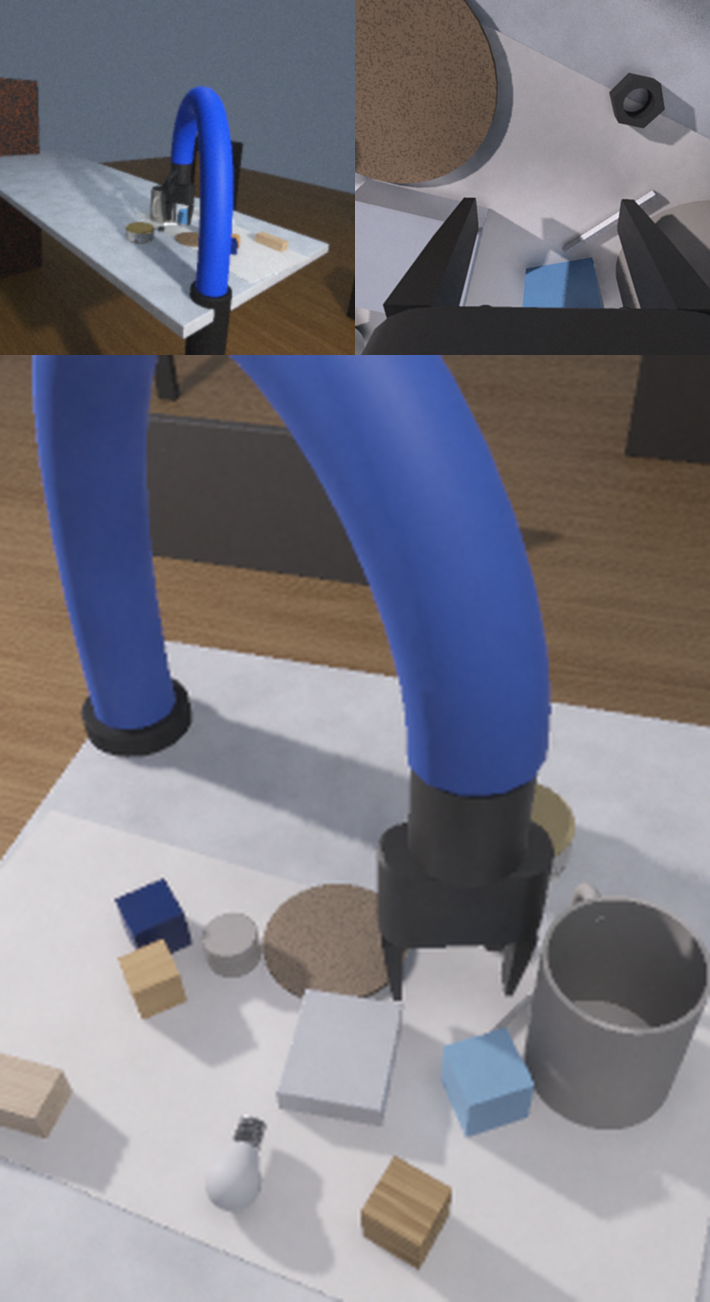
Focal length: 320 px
As seen in the photo, which lies farther from the camera: the box at (393, 238) or the nut at (646, 110)?
The box.
As seen in the photo, which lies farther from the camera: the surface at (472, 195) or the coaster at (395, 85)?
The surface at (472, 195).
As seen in the photo, which lies farther from the camera: the surface at (697, 262) or the block at (562, 285)?
The block at (562, 285).
Please compute the straight-line distance between the surface at (697, 262) and the surface at (562, 51). (in metres)
0.10 meters.
Determine the distance from the coaster at (395, 85) to the block at (562, 285). (in metres)
0.13 meters.
What is the distance between the nut at (646, 110) and the box at (393, 238), measured point to point in metres?
0.13 meters.
Give the 3D distance separating the surface at (472, 195) and the surface at (524, 118). (in metres)
0.05 meters.
What is the distance between the camera and the surface at (557, 71) in metres?
0.14 meters.
